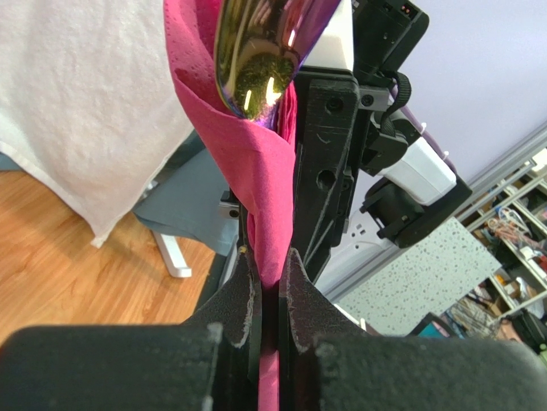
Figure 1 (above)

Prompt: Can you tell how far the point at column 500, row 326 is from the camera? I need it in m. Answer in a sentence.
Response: The point at column 500, row 326 is at a depth of 3.898 meters.

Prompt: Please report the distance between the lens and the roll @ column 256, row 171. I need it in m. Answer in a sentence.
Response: The roll @ column 256, row 171 lies at roughly 0.097 meters from the camera.

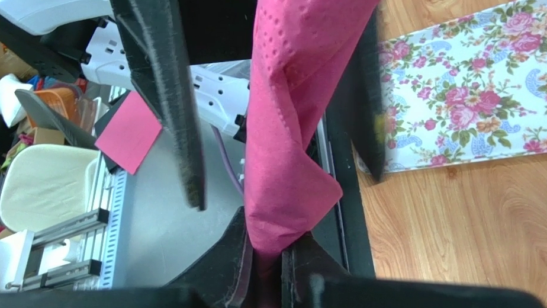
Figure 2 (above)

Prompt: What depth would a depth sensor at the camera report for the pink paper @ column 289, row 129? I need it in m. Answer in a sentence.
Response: Relative to the camera, the pink paper @ column 289, row 129 sits at a depth of 0.096 meters.

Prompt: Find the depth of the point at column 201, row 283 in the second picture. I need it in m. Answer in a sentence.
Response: The range from the camera to the point at column 201, row 283 in the second picture is 0.077 meters.

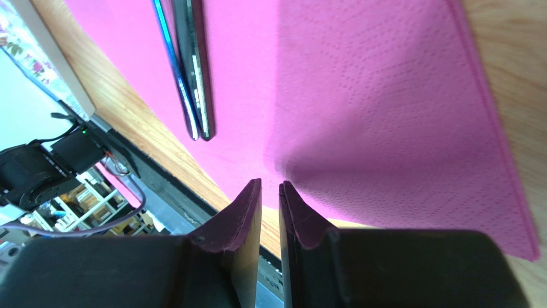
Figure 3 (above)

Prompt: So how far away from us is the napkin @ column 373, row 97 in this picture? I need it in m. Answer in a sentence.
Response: The napkin @ column 373, row 97 has a depth from the camera of 0.084 meters.

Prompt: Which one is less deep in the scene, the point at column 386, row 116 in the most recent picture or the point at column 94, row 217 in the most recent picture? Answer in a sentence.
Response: Out of the point at column 386, row 116 in the most recent picture and the point at column 94, row 217 in the most recent picture, closest to the camera is the point at column 386, row 116 in the most recent picture.

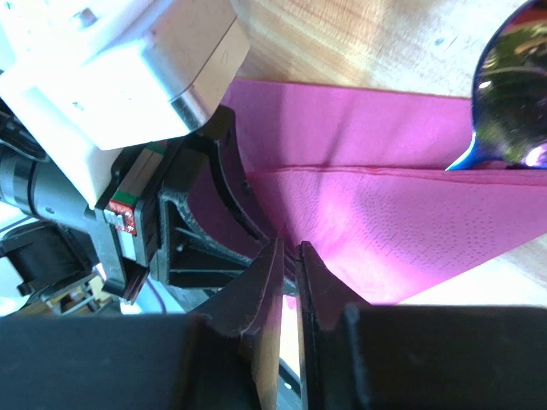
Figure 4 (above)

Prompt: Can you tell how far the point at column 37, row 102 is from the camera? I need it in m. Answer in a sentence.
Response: Relative to the camera, the point at column 37, row 102 sits at a depth of 0.105 meters.

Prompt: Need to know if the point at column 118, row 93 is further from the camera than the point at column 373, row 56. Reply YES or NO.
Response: NO

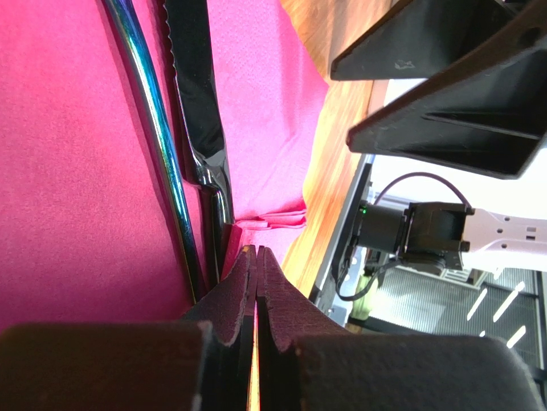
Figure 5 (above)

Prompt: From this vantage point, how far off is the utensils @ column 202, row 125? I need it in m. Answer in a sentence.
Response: Measured from the camera, the utensils @ column 202, row 125 are 0.106 meters away.

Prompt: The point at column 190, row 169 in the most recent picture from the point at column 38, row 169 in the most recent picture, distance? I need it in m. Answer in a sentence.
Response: Taking depth into account, the point at column 190, row 169 in the most recent picture and the point at column 38, row 169 in the most recent picture are 0.049 meters apart.

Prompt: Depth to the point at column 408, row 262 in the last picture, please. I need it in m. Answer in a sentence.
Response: The distance from the camera to the point at column 408, row 262 in the last picture is 0.488 meters.

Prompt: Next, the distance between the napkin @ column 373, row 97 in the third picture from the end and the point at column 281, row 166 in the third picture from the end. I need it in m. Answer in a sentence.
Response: Measured in 3D, the distance from the napkin @ column 373, row 97 in the third picture from the end to the point at column 281, row 166 in the third picture from the end is 0.073 meters.

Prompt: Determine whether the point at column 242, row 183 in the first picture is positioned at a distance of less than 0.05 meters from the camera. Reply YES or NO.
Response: NO

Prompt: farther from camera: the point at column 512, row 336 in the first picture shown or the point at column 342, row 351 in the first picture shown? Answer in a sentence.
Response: Given the point at column 512, row 336 in the first picture shown and the point at column 342, row 351 in the first picture shown, the farther one from the lens is the point at column 512, row 336 in the first picture shown.

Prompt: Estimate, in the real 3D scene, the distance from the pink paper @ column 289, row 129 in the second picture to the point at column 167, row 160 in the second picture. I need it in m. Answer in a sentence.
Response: The point at column 167, row 160 in the second picture lies at a distance from the pink paper @ column 289, row 129 in the second picture of about 0.717 meters.

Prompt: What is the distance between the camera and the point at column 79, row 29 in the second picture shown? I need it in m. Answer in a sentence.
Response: From the look of it, the point at column 79, row 29 in the second picture shown is 0.420 meters from the camera.

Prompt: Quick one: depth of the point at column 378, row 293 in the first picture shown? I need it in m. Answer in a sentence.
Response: The camera sees the point at column 378, row 293 in the first picture shown at a depth of 2.635 meters.

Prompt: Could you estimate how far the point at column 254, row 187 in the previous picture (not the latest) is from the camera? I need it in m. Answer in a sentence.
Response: The point at column 254, row 187 in the previous picture (not the latest) has a depth from the camera of 0.204 meters.

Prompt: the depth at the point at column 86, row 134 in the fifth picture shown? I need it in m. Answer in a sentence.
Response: From the look of it, the point at column 86, row 134 in the fifth picture shown is 0.072 meters from the camera.

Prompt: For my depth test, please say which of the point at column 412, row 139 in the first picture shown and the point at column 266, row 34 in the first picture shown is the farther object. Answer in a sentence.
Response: Of the point at column 412, row 139 in the first picture shown and the point at column 266, row 34 in the first picture shown, the more remote from the camera is the point at column 412, row 139 in the first picture shown.

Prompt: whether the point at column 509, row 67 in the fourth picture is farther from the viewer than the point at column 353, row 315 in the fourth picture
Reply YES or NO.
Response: YES

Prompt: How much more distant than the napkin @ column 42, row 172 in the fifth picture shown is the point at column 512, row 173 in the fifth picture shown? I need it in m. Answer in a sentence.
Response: The point at column 512, row 173 in the fifth picture shown is farther from the camera than the napkin @ column 42, row 172 in the fifth picture shown by 0.117 meters.

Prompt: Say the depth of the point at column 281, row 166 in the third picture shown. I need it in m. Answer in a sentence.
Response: The camera sees the point at column 281, row 166 in the third picture shown at a depth of 0.149 meters.

